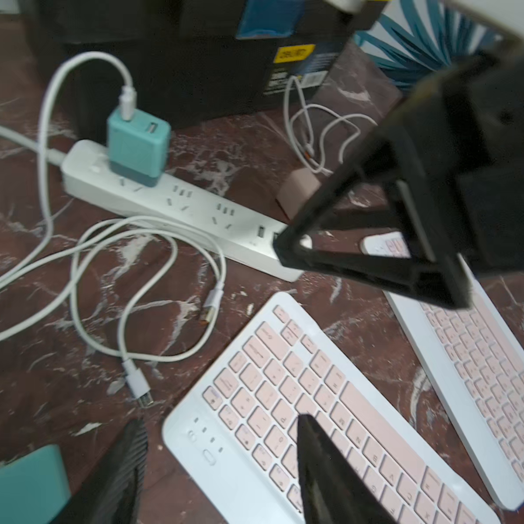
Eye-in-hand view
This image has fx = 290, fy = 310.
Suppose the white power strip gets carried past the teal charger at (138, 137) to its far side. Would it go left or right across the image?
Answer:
Left.
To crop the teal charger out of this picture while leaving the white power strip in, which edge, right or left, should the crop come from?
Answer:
Left.
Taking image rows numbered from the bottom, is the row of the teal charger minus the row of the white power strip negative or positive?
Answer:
Positive.
